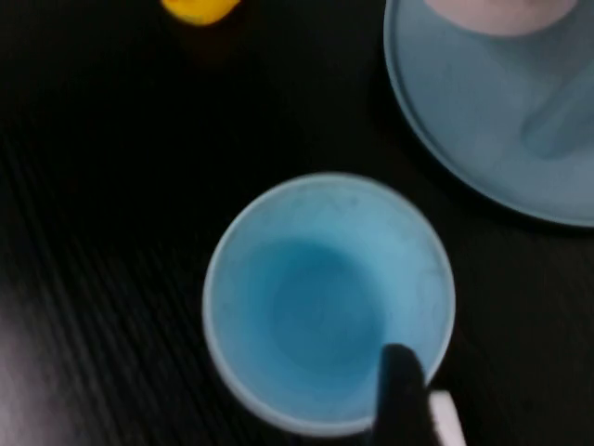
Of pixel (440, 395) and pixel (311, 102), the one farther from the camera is pixel (311, 102).
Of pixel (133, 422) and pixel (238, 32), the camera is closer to pixel (133, 422).
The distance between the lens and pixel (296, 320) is 27.7 centimeters.
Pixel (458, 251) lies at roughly 29.2 centimeters from the camera.
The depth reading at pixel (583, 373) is 27.9 centimeters.
